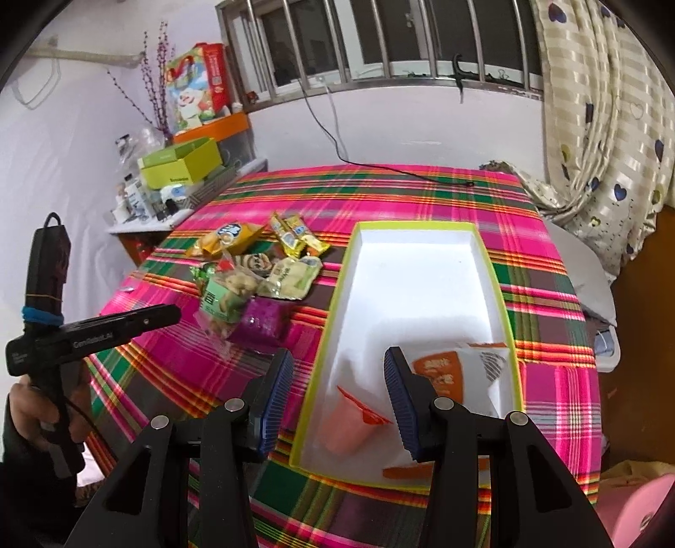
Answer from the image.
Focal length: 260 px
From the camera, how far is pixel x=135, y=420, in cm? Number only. 19.8
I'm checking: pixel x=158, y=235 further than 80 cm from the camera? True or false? True.
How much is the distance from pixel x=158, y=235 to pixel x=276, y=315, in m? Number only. 1.161
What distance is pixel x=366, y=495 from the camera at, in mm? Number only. 138
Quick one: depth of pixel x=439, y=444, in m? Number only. 0.062
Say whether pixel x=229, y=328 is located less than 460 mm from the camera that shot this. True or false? True.
